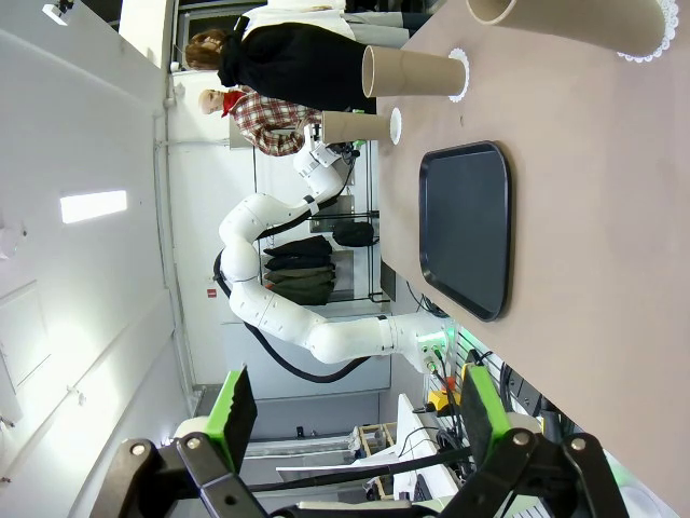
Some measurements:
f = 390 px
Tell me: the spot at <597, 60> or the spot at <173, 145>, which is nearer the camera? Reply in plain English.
It's the spot at <597, 60>.
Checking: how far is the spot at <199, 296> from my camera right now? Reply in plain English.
Roughly 4.46 meters.
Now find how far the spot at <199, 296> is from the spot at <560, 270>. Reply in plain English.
Close to 4.47 meters.
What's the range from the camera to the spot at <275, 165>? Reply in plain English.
I'd estimate 4.21 meters.
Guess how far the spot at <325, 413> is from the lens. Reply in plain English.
Depth: 4.48 meters.
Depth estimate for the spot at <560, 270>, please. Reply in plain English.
Roughly 0.41 meters from the viewpoint.
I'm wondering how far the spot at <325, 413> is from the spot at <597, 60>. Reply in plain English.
Looks like 4.62 meters.
